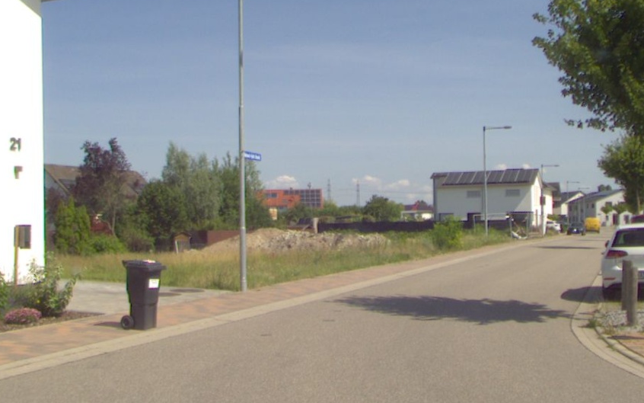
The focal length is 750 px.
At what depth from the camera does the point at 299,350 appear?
908 cm

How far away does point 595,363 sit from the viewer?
342 inches

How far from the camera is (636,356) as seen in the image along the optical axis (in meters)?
9.03

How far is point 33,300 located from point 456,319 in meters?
6.73

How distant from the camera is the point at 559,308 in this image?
558 inches

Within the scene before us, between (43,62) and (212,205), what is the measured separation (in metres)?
56.8

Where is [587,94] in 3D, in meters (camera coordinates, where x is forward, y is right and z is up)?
(11.79, 4.13, 1.60)

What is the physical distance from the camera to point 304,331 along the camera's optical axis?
35.2 ft

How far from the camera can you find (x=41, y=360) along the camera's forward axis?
8.23 metres

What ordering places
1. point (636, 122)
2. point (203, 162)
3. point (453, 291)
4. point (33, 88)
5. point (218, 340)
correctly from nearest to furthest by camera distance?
point (218, 340)
point (636, 122)
point (33, 88)
point (453, 291)
point (203, 162)

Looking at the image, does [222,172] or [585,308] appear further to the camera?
[222,172]

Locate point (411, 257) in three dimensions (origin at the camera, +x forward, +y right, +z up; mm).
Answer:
(29455, 3513, -2119)

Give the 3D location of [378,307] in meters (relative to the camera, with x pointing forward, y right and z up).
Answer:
(13.87, 1.05, -1.89)

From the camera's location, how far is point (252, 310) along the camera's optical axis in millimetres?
12910

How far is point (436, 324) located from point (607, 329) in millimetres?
2474

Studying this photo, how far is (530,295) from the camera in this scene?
16317mm

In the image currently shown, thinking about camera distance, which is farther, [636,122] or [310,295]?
[310,295]

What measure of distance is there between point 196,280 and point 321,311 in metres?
4.93

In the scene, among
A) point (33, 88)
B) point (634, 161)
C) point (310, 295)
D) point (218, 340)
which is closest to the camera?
point (218, 340)

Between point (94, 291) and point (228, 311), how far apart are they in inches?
162

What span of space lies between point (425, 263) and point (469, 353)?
1765 centimetres

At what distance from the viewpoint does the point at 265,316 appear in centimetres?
1231

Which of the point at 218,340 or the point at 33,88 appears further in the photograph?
the point at 33,88
